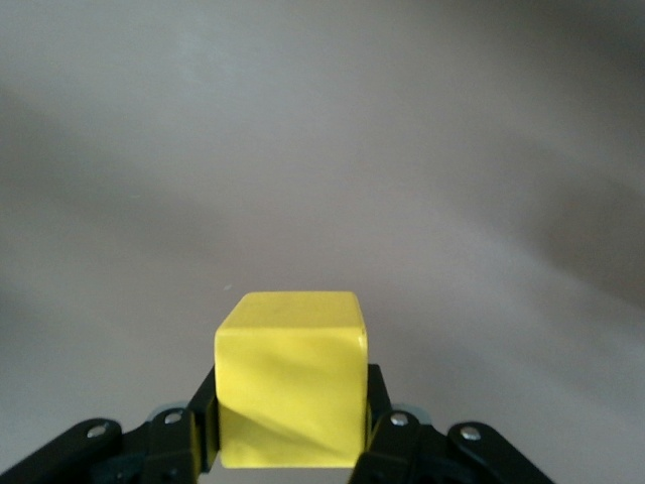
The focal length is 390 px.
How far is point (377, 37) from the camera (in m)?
0.360
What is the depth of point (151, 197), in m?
0.393
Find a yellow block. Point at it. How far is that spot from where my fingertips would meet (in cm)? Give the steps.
Where the fingertips would meet: at (299, 385), depth ~ 16.4 cm
Yellow block: at (289, 348), depth ~ 13.1 cm
Ahead = object depth - fingertip depth = 13.1 - 16.4 = -3.3 cm
Right of the fingertips ~ -0.1 cm
Down from the fingertips ~ -2.5 cm
Straight-line distance = sqrt(ahead**2 + right**2 + down**2) = sqrt((-3.3)**2 + (-0.1)**2 + (-2.5)**2) = 4.1 cm
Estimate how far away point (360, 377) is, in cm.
13.2
